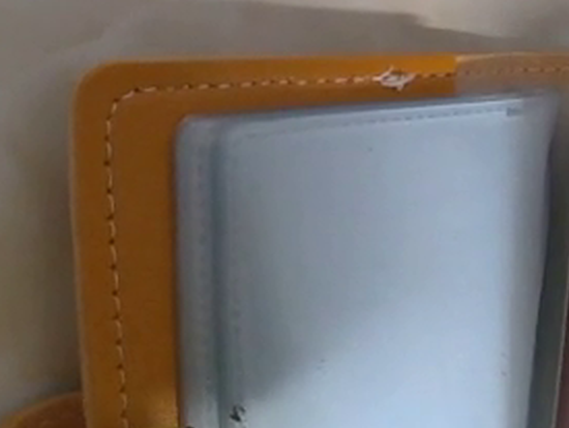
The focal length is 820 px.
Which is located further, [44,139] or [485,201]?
[485,201]

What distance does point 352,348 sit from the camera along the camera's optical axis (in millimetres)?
111

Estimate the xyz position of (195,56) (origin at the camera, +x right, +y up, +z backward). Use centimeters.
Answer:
(-1.1, 2.0, -10.4)

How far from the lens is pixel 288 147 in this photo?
0.327ft

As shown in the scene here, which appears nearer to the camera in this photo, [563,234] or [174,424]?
[174,424]

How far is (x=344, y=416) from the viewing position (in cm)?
11.2

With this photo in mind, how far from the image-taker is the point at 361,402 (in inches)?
4.45

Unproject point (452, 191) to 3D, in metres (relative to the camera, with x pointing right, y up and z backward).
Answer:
(0.024, 0.003, -0.116)

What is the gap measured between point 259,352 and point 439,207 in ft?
0.109

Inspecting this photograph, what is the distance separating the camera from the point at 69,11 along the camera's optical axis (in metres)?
0.095

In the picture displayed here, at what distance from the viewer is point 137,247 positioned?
3.65 inches

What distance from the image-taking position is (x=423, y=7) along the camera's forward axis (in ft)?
0.400

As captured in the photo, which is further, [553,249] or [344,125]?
[553,249]

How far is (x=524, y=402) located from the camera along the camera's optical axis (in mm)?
136

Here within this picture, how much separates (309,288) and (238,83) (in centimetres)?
2.8

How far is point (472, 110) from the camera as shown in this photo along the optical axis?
115 mm

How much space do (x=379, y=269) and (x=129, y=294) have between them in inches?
1.39

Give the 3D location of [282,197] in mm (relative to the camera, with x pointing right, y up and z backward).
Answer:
(0, 2, -100)

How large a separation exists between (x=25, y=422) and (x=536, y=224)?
8.0 centimetres

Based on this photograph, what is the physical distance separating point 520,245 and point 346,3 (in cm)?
4.6
